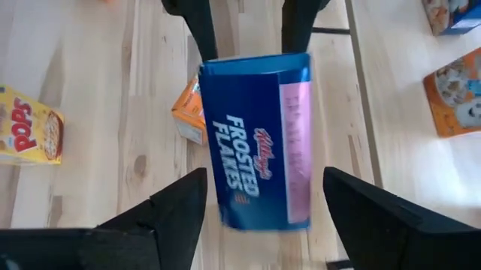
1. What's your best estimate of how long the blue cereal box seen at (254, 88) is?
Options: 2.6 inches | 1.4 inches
2.6 inches
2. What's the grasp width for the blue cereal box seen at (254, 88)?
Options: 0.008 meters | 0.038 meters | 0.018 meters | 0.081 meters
0.038 meters
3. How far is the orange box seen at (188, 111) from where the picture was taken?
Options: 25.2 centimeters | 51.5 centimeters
25.2 centimeters
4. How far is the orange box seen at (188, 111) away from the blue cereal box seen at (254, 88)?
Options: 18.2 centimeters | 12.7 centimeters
18.2 centimeters
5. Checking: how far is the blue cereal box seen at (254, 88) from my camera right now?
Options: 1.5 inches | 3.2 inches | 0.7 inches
3.2 inches
